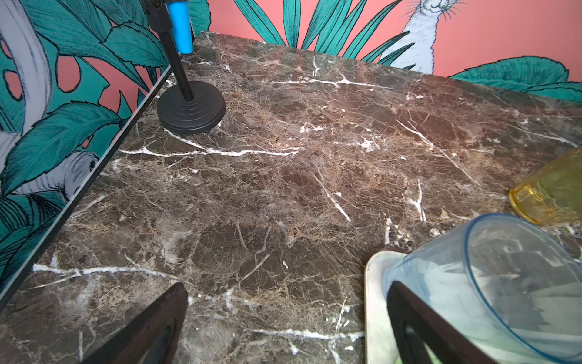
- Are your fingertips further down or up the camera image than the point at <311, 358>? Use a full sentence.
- In the camera image, the fingertips appear further up.
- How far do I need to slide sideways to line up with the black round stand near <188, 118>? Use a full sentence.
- Compared with the fingertips, the black round stand near <188, 118> sits off to the side by 15.4 cm to the left.
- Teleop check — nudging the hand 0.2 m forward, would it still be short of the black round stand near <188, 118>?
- yes
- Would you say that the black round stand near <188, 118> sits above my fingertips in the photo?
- Yes.
